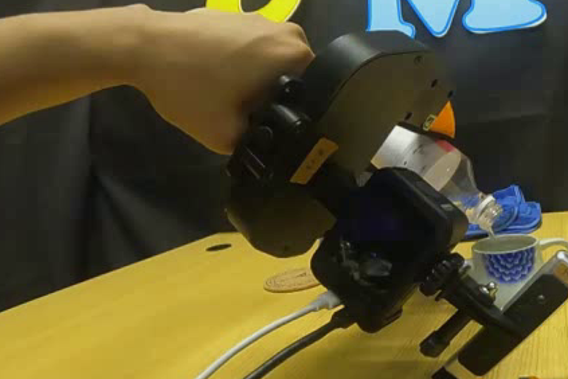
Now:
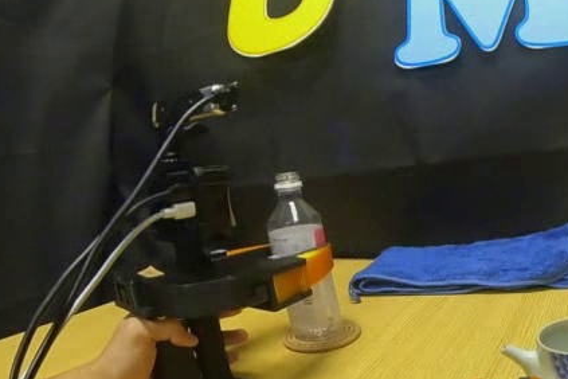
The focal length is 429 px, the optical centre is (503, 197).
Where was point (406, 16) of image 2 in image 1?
[366, 8]
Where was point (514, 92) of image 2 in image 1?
[462, 71]
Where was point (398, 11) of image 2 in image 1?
[359, 3]
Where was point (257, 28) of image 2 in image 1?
[231, 21]
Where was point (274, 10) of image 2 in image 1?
[248, 4]
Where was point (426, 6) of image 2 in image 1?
out of view
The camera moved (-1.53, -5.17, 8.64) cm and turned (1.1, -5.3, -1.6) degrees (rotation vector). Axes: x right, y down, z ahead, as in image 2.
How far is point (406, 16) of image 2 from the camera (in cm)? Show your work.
Match in image 1: (366, 8)
Lens distortion: too large to triangulate
Estimated depth ≈ 61.1 cm
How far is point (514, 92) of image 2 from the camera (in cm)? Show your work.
Match in image 1: (462, 71)
Lens distortion: too large to triangulate
Estimated depth ≈ 60.5 cm
